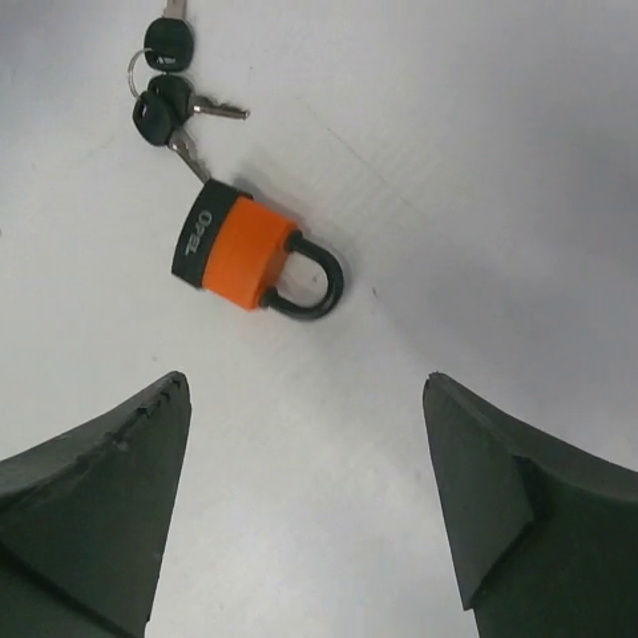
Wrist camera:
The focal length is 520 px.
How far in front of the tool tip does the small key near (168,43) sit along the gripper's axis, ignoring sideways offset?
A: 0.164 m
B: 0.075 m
A

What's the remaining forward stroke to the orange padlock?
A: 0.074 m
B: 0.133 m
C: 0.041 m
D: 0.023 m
A

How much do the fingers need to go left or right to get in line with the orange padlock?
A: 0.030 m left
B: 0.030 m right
A

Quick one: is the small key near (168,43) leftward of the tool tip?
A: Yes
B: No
A

